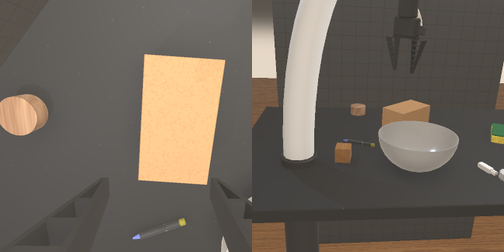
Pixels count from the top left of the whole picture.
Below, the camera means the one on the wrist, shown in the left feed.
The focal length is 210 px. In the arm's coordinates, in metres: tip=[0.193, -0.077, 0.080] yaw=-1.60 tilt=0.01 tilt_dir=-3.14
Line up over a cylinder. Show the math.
Cylinder: at (22, 114)
Where the gripper would land: (159, 132)
Gap right in the picture ≈ -0.180 m
Gap up in the picture ≈ 0.010 m
Picture right, in the arm's axes = (cos(yaw), sin(yaw)) = (cos(-1.60), sin(-1.60)) = (-0.029, -1.000)
Picture up, in the arm's axes = (-sin(yaw), cos(yaw)) = (1.000, -0.029)
Move = gap right · picture right + gap up · picture up = -0.180 · (-0.029, -1.000) + 0.010 · (1.000, -0.029) = (0.015, 0.180) m
Goal = tip + move = (0.193, -0.077) + (0.015, 0.180) = (0.208, 0.103) m
Distance to move = √(0.015² + 0.180²) = 0.181 m
Already lined up (within 0.02 m)? 0.181 ≥ 0.02, so no
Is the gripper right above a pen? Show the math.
Pen: at (160, 229)
Where the gripper would land: (159, 132)
Gap right in the picture ≈ 0.001 m
Gap up in the picture ≈ -0.187 m
Picture right, in the arm's axes = (cos(yaw), sin(yaw)) = (cos(-1.60), sin(-1.60)) = (-0.029, -1.000)
Picture up, in the arm's axes = (-sin(yaw), cos(yaw)) = (1.000, -0.029)
Move = gap right · picture right + gap up · picture up = 0.001 · (-0.029, -1.000) + (-0.187) · (1.000, -0.029) = (-0.187, 0.004) m
Goal = tip + move = (0.193, -0.077) + (-0.187, 0.004) = (0.006, -0.073) m
Distance to move = √((-0.187)² + 0.004²) = 0.187 m
Lined up (within 0.02 m)? 0.187 ≥ 0.02, so no
